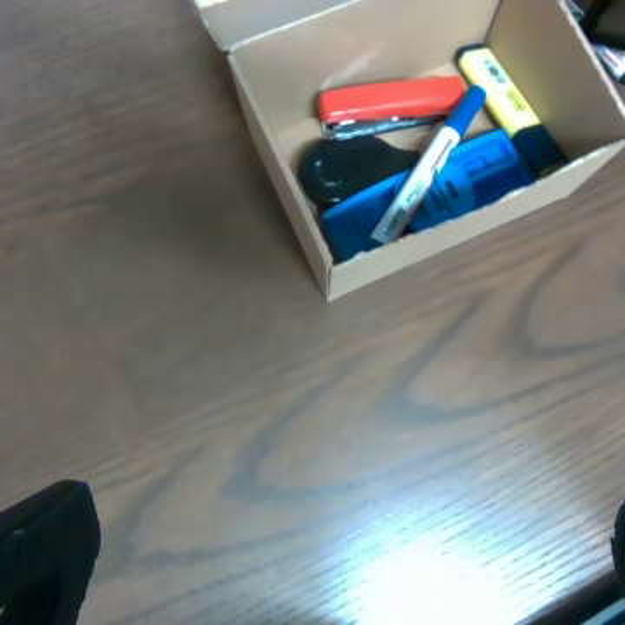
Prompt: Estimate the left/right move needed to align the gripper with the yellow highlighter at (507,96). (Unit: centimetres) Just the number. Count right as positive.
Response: +10.8

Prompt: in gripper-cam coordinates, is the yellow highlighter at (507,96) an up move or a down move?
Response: up

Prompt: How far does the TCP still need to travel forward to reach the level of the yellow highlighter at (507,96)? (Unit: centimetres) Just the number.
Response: 34.6

